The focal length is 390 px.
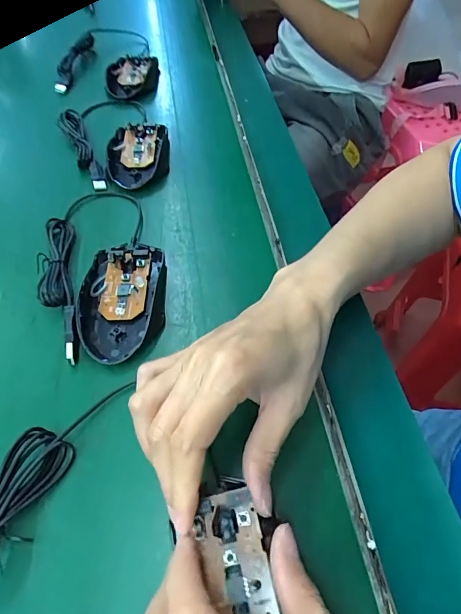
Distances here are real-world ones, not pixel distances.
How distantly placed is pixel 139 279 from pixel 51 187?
0.652ft

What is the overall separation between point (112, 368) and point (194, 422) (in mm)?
122

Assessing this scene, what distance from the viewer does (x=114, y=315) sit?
30.7 centimetres

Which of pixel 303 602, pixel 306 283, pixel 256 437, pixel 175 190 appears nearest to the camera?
pixel 303 602

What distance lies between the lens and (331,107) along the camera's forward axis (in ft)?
2.640

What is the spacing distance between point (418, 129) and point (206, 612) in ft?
3.638

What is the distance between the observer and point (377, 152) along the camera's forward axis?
2.896 ft

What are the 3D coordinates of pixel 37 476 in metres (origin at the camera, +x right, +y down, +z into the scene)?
(-0.117, 0.103, 0.239)

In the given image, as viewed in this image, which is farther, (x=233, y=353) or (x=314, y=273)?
(x=314, y=273)

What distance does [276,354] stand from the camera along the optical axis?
0.677 feet

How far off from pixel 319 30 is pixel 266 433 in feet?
2.521

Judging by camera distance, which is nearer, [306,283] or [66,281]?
[306,283]

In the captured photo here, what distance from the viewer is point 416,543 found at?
8.59 inches

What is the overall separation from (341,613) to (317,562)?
25 mm

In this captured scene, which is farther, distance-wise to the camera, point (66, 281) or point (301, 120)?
point (301, 120)

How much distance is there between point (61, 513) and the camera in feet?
0.768

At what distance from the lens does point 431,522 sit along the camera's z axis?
0.222 metres

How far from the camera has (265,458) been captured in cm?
21.0

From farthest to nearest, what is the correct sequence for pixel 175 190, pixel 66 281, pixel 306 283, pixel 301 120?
pixel 301 120, pixel 175 190, pixel 66 281, pixel 306 283

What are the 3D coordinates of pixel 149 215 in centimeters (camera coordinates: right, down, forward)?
(-7.9, -8.8, 38.0)

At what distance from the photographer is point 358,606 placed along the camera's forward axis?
0.211 metres

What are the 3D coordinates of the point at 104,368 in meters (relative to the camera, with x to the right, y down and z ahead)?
(-0.092, 0.045, 0.287)

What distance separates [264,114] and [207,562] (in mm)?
453
